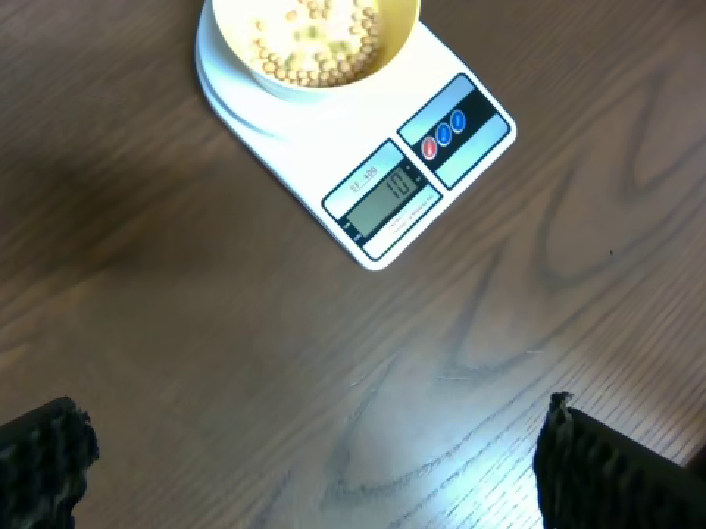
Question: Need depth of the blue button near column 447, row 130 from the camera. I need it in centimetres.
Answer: 34.1 centimetres

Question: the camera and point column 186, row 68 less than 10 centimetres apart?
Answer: no

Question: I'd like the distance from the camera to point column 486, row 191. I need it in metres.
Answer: 0.359 metres

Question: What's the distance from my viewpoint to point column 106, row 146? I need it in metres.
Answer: 0.328 metres

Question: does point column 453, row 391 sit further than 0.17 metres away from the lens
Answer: yes

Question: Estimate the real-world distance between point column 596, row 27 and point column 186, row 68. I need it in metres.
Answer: 0.322 metres

